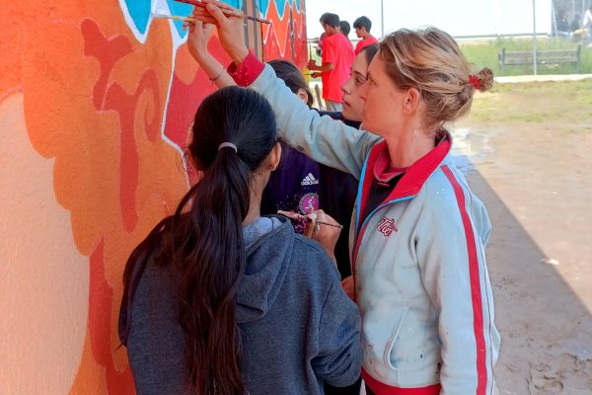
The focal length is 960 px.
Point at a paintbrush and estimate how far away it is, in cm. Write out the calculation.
Position in the image: (305, 217)
Edges: (277, 211), (342, 227)
Size in pixels = √((342 − 277)² + (227 − 211)²) = 67 px
Physical size ≈ 16.8 cm
Depth = focal length × physical size / size in pixels = 960 × 16.8 / 67 = 240.7 cm
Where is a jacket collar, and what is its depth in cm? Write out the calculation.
Position in the image: (408, 177)
Edges: (358, 194), (451, 145)
Size in pixels = √((451 − 358)² + (194 − 145)²) = 105 px
Physical size ≈ 25.4 cm
Depth = focal length × physical size / size in pixels = 960 × 25.4 / 105 = 232.2 cm
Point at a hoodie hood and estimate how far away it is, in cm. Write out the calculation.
Position in the image: (263, 266)
Edges: (250, 321), (277, 216)
Size in pixels = √((277 − 250)² + (321 − 216)²) = 108 px
Physical size ≈ 23.5 cm
Depth = focal length × physical size / size in pixels = 960 × 23.5 / 108 = 208.9 cm
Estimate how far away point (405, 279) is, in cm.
230.7
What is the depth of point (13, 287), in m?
1.993
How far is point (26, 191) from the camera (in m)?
2.055
